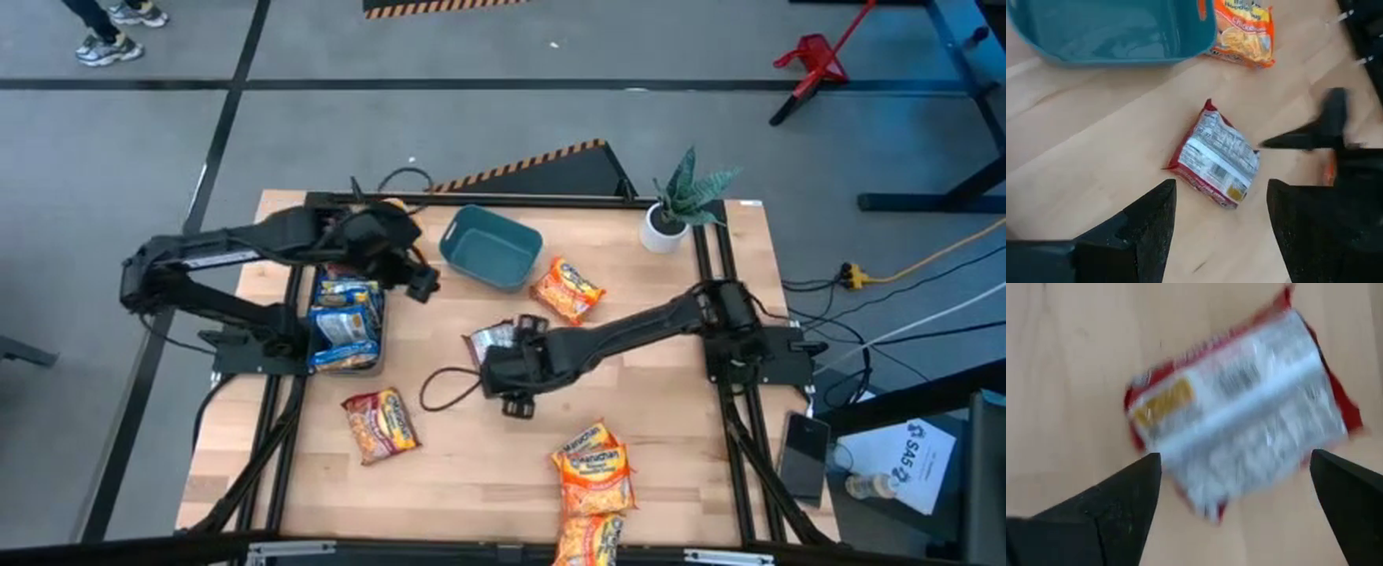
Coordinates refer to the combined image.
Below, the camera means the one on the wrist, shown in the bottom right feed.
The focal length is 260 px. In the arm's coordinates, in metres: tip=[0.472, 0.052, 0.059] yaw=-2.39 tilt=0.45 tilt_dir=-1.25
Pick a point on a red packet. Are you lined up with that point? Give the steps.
Red packet: pixel (1242, 408)
Going straight down, the gripper lands at: (1215, 461)
Error right in the image ≈ 0.015 m
Error up in the image ≈ 0.030 m
Image right, in the arm's axes = (cos(yaw), sin(yaw)) = (cos(-2.39), sin(-2.39)) = (-0.731, -0.683)
Image up, in the arm's axes = (-sin(yaw), cos(yaw)) = (0.683, -0.731)
Move = error right · image right + error up · image up = 0.015 · (-0.731, -0.683) + 0.030 · (0.683, -0.731) = (0.010, -0.032) m
Goal = tip + move = (0.472, 0.052) + (0.010, -0.032) = (0.482, 0.020) m
Length of the move = √(0.010² + (-0.032)²) = 0.034 m
Lined up (within 0.02 m)? 0.034 ≥ 0.02, so no
